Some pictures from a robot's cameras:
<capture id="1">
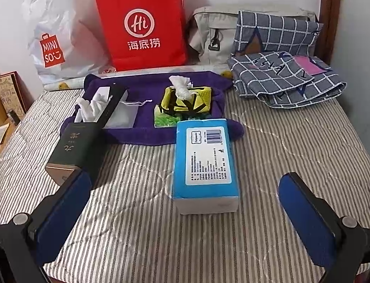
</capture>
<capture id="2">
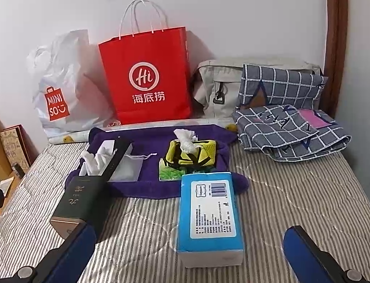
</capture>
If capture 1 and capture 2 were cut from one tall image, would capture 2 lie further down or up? Up.
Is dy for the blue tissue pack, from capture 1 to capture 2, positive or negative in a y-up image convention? Negative.
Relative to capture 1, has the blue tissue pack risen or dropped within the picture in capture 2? Dropped.
